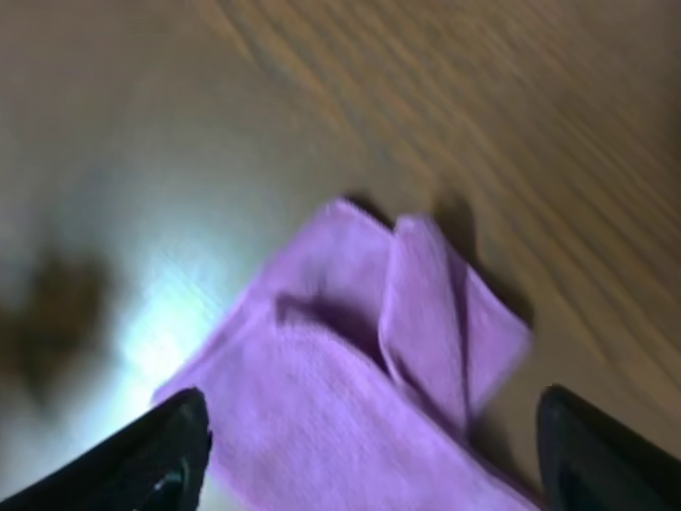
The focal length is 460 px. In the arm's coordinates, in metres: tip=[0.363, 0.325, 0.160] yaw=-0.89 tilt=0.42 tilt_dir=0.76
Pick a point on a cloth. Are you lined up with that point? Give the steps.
Cloth: at (362, 352)
Going straight down, the gripper lands at: (377, 312)
Offset right in the picture: about -0.008 m
Offset up in the picture: about -0.023 m
Picture right, in the arm's axes = (cos(yaw), sin(yaw)) = (cos(-0.89), sin(-0.89)) = (0.629, -0.777)
Picture up, in the arm's axes = (-sin(yaw), cos(yaw)) = (0.777, 0.629)
Move = offset right * picture right + offset up * picture up = -0.008 * (0.629, -0.777) + (-0.023) * (0.777, 0.629) = (-0.023, -0.008) m
Goal = tip + move = (0.363, 0.325) + (-0.023, -0.008) = (0.340, 0.317) m
Distance to move = sqrt((-0.023)^2 + (-0.008)^2) = 0.024 m
Lined up (within 0.02 m)? 0.024 >= 0.02, so no
